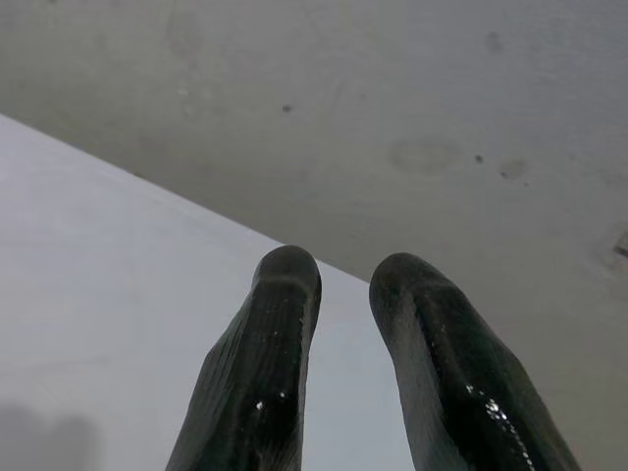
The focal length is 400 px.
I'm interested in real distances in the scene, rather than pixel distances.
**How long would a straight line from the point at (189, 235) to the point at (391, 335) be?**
0.312 m

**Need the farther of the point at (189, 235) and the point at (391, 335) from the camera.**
the point at (189, 235)

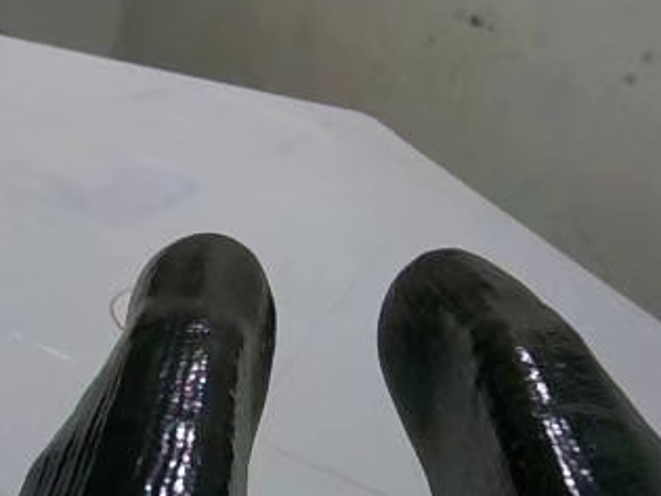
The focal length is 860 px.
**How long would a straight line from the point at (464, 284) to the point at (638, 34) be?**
0.802 m

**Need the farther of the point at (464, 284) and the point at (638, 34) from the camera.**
the point at (638, 34)

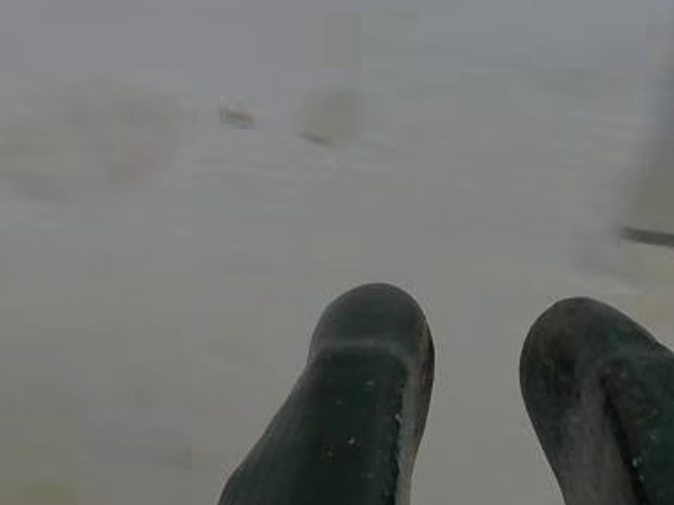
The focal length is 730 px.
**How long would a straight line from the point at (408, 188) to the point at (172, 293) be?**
0.119 m

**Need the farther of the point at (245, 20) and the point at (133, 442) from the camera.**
the point at (133, 442)

